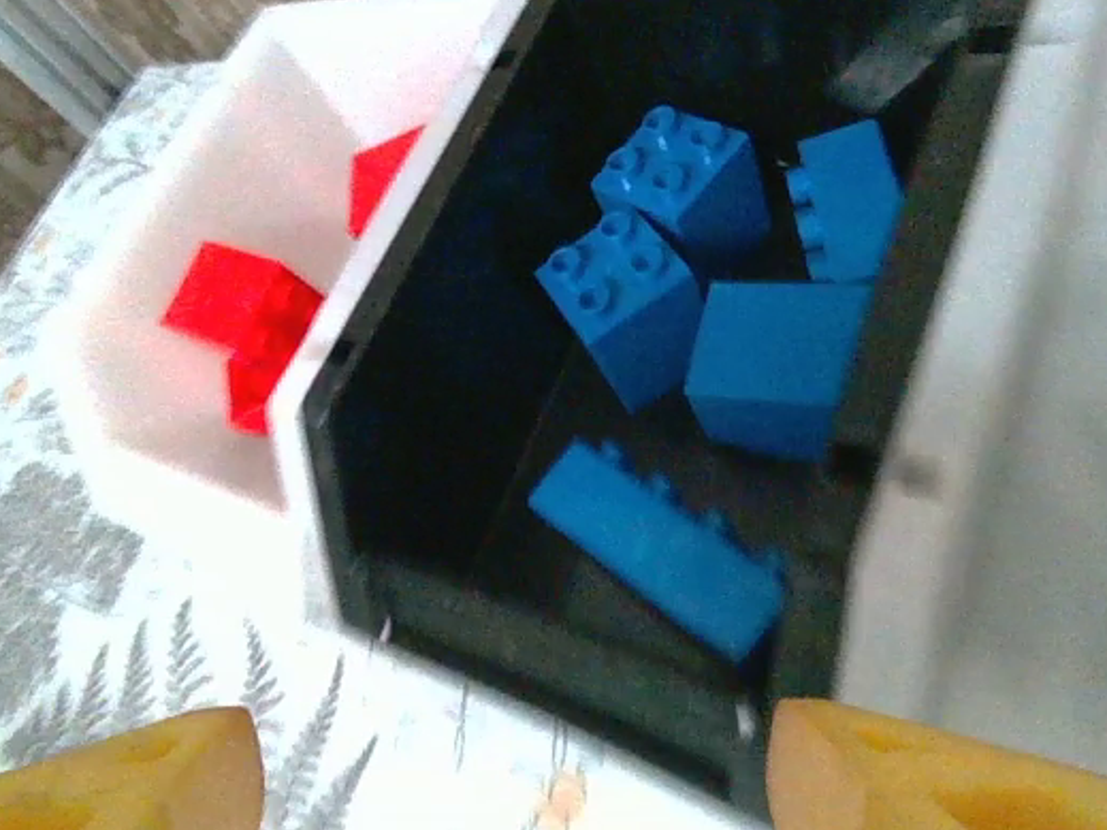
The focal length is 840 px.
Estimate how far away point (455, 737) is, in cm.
22.1
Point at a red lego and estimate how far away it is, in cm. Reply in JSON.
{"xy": [378, 163], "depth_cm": 29.4}
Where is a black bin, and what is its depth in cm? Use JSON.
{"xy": [459, 385], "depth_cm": 21.4}
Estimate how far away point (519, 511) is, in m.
0.239
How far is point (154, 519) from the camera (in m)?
0.258
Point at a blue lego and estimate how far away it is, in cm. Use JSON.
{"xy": [677, 555], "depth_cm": 17.9}
